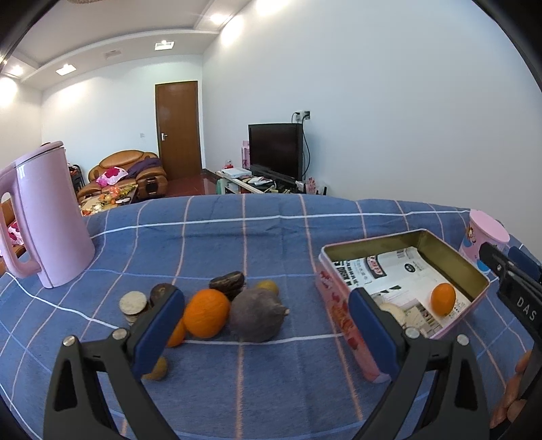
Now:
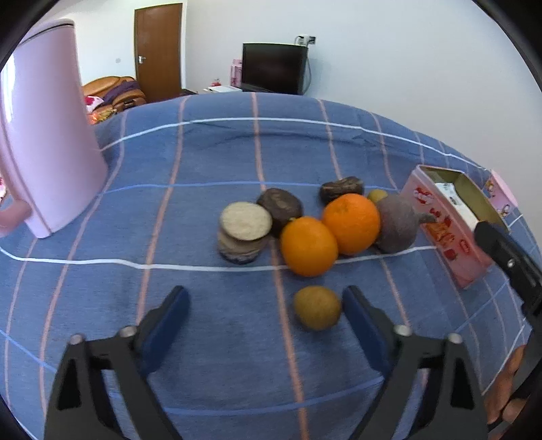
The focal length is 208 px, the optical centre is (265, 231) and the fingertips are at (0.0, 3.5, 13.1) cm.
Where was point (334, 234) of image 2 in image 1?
[182, 320]
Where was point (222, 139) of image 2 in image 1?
[159, 241]
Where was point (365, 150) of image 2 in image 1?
[281, 239]
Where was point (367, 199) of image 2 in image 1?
[220, 294]
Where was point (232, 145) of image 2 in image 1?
[165, 246]
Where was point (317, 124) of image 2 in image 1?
[234, 221]
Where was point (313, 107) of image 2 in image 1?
[232, 205]
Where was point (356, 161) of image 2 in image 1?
[269, 252]
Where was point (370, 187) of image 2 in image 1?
[274, 277]
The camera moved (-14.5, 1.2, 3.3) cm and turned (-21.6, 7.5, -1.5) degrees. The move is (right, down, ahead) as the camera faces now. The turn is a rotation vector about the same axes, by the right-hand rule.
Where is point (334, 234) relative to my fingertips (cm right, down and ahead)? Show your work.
Match in image 1: (182, 320)
Lens distortion: too large to triangulate
Depth ≈ 13.7 cm
Right of the camera ≈ 4.8 cm
Down from the camera ≈ 0.2 cm
From the fingertips = (right, down, depth) - fingertips = (4.8, 0.2, 13.7) - (0.0, 3.5, 13.1) = (4.8, -3.3, 0.6) cm
Would closing now pinch that exact spot? no
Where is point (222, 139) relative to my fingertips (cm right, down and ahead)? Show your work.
Match in image 1: (159, 241)
Lens distortion: too large to triangulate
Depth ≈ 21.6 cm
Right of the camera ≈ -4.8 cm
Down from the camera ≈ -10.4 cm
From the fingertips = (right, down, depth) - fingertips = (-4.8, -10.4, 21.6) - (0.0, 3.5, 13.1) = (-4.8, -13.9, 8.5) cm
Would closing now pinch that exact spot? no
